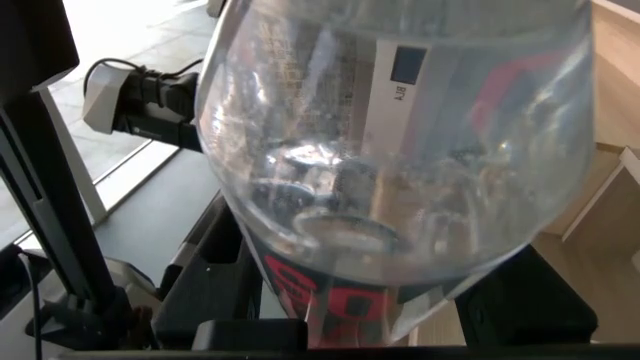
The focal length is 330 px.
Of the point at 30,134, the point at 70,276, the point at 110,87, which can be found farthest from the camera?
the point at 110,87

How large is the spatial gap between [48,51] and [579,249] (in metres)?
1.005

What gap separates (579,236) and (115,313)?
3.163ft

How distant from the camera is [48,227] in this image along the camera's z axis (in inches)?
11.94

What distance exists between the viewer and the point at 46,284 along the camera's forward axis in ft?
1.535

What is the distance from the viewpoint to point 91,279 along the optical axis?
359 millimetres

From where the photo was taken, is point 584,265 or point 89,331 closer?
point 89,331

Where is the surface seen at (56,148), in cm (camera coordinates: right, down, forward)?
(-21.0, -2.4, 25.8)

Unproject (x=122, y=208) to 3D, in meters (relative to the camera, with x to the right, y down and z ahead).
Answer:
(-1.374, 0.208, 2.267)

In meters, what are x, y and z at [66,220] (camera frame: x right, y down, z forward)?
(-0.231, 0.038, 0.296)

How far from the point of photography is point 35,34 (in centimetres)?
18.5

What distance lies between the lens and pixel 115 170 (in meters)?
2.555

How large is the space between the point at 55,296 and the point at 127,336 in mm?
102

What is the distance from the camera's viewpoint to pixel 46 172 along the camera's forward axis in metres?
0.260

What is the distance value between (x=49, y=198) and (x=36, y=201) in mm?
20

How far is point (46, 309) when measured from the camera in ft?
1.401

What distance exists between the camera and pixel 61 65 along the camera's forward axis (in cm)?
20.3

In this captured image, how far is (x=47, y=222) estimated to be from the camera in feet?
0.978

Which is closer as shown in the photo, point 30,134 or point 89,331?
point 30,134

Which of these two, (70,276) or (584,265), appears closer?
(70,276)

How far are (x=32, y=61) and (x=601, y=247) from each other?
1040 mm

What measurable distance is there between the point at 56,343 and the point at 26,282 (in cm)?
11.7

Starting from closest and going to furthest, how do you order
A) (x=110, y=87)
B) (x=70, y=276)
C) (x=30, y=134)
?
(x=30, y=134) < (x=70, y=276) < (x=110, y=87)
